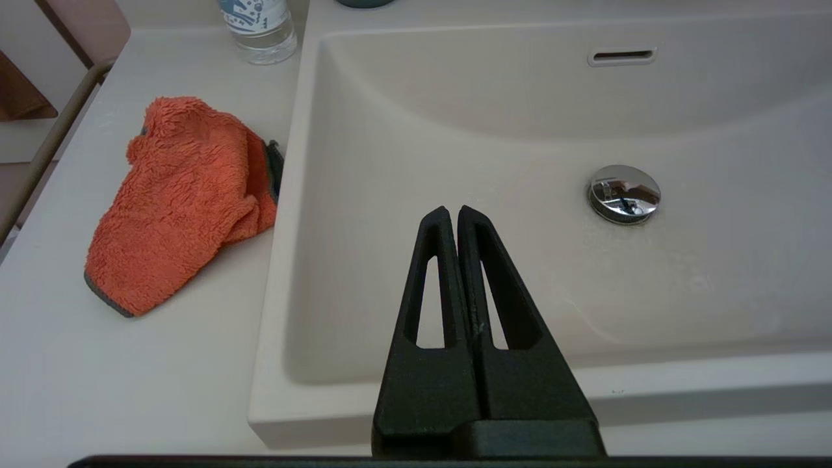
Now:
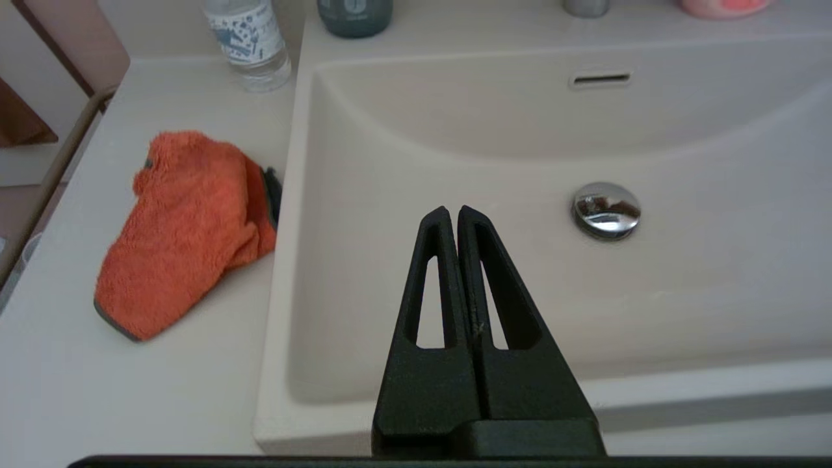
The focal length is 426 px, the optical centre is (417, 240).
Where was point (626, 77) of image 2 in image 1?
[649, 53]
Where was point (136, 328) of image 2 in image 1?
[128, 303]
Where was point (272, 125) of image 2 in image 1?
[276, 99]
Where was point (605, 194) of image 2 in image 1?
[622, 178]
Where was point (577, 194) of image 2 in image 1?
[593, 177]
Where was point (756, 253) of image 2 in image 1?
[782, 242]
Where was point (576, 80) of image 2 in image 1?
[595, 56]
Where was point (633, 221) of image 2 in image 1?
[652, 206]
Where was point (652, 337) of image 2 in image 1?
[671, 326]
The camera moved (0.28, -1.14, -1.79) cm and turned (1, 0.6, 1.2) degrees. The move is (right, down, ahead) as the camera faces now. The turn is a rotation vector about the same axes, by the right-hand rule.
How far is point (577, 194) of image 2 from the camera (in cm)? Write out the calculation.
Same point in image 1: (593, 177)
Lens distortion: small
Without the rotation = (593, 177) rotated by (-1, -0.6, -1.2) degrees = (586, 181)
Parallax in y = 181 - 194 = -13 px
Pixels from centre = 181 - 240 = -59 px
Depth = (focal length * move down - pixels from centre * move ahead) / parallax = (426 * (-1.14) - (-59) * (-1.79)) / (-13) = (-485.64 - 105.61) / (-13) = -591.25 / (-13) = 45.5 cm
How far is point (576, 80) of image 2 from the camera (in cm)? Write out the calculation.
Same point in image 1: (595, 56)
Lens distortion: small
Without the rotation = (595, 56) rotated by (-1, -0.6, -1.2) degrees = (585, 62)
Parallax in y = 62 - 80 = -18 px
Pixels from centre = 62 - 240 = -178 px
Depth = (focal length * move down - pixels from centre * move ahead) / parallax = (426 * (-1.14) - (-178) * (-1.79)) / (-18) = (-485.64 - 318.62) / (-18) = -804.26 / (-18) = 44.7 cm
